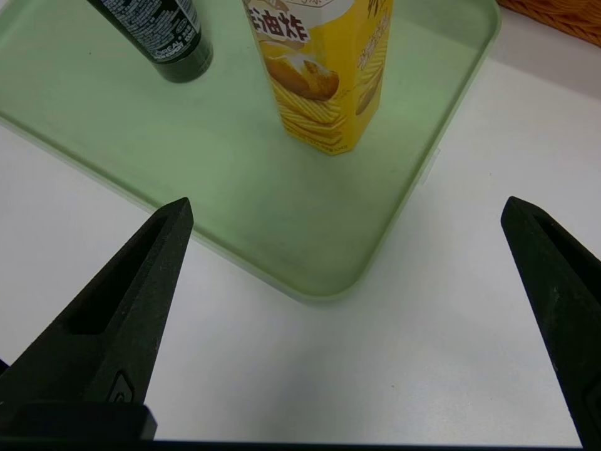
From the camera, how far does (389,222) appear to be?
276mm

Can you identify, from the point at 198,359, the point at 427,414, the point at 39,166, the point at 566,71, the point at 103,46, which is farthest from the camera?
the point at 103,46

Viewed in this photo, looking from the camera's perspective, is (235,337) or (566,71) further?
(566,71)

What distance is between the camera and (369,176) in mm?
288

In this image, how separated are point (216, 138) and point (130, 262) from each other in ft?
0.757

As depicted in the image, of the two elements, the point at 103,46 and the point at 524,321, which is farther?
the point at 103,46

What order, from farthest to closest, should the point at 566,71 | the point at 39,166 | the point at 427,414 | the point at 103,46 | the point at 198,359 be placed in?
the point at 103,46 → the point at 39,166 → the point at 566,71 → the point at 198,359 → the point at 427,414

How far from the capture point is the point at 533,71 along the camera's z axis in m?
0.296

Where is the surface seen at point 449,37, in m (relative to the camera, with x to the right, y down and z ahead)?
(0.115, -0.145, 0.308)

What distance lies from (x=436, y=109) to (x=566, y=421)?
21.7 cm

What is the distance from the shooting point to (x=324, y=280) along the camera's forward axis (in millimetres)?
273

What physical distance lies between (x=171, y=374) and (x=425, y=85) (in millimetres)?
272

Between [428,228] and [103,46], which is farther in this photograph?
[103,46]

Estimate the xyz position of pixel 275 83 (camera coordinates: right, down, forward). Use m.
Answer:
(-0.015, -0.084, 0.242)

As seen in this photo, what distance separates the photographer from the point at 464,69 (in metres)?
0.300

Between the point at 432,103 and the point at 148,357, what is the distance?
271 millimetres

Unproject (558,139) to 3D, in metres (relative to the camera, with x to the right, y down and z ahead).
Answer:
(0.181, -0.060, 0.280)

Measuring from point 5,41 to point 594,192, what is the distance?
1.600ft

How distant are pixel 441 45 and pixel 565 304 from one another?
279 millimetres

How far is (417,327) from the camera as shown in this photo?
25.8cm

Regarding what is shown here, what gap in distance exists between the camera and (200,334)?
275 millimetres

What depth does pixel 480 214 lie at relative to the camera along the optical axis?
27.3cm

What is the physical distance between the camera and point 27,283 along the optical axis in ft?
0.985
